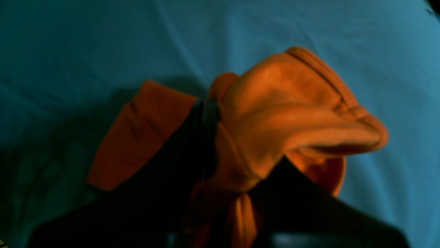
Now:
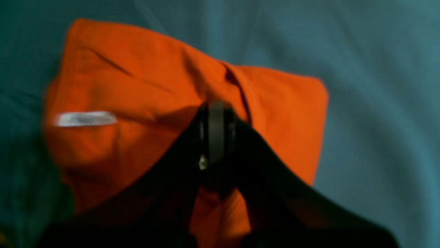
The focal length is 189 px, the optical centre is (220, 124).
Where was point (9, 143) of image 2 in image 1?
[21, 138]
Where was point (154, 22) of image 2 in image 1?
[191, 49]
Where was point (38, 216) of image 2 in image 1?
[47, 216]
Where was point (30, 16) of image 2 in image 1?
[63, 14]
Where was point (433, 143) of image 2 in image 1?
[391, 178]
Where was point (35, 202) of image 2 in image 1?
[46, 201]
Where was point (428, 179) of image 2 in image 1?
[386, 204]
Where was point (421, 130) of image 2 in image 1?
[384, 168]
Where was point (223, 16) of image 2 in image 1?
[251, 57]
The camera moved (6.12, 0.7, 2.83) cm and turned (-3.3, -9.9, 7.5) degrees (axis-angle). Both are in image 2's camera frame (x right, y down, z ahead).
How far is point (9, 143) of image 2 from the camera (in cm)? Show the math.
In image 1: (21, 138)
Lens distortion: too large to triangulate
Depth by eye ≈ 20.4 cm
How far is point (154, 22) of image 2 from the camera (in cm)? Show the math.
In image 1: (191, 49)
Lens distortion: small
With the camera's turn undone = (191, 49) rotated by (3.3, 9.9, -7.5) degrees = (213, 40)
Disparity in x = 213 − 154 = 59 px
Pixels from centre = 213 − 220 = -7 px
Depth = (focal length × move right − pixels from centre × move ahead) / disparity = (189 × 6.12 − (-7) × 2.83) / 59 = (1156.68 − (-19.81)) / 59 = 1176.49 / 59 = 19.9 cm
